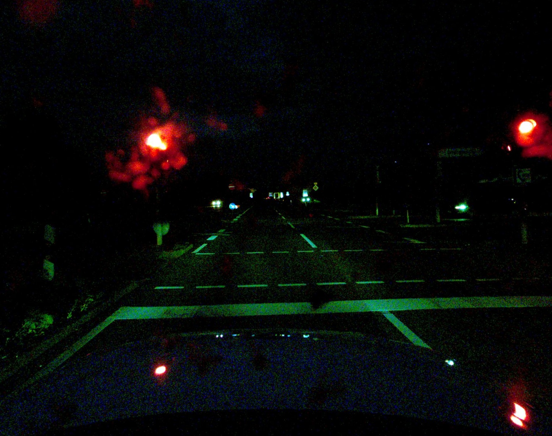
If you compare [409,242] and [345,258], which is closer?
[345,258]

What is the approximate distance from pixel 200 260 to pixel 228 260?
686mm

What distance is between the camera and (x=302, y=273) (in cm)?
715

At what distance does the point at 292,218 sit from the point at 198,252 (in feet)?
52.1

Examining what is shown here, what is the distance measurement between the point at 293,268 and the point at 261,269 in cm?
72

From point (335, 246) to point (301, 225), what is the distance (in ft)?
28.5

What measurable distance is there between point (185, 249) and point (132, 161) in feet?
92.1

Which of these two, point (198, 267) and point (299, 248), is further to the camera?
point (299, 248)

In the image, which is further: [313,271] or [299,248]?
[299,248]

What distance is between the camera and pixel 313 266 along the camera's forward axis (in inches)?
308

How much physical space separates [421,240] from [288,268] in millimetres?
6727

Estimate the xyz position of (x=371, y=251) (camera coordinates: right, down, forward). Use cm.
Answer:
(258, 91, 989)

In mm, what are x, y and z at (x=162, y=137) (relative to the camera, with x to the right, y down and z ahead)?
(-3491, -2448, 10460)

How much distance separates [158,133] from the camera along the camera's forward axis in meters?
10.6

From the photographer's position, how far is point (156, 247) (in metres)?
10.4

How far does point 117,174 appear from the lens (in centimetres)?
3470

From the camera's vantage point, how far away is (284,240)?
12607 mm

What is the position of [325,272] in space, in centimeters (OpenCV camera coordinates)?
(99, 109, 729)

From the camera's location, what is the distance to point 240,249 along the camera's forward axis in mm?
10559

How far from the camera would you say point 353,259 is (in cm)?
852

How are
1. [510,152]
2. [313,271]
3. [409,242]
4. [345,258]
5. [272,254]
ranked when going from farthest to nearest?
[409,242]
[510,152]
[272,254]
[345,258]
[313,271]

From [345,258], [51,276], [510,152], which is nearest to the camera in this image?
[51,276]

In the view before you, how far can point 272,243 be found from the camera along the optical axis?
1194cm
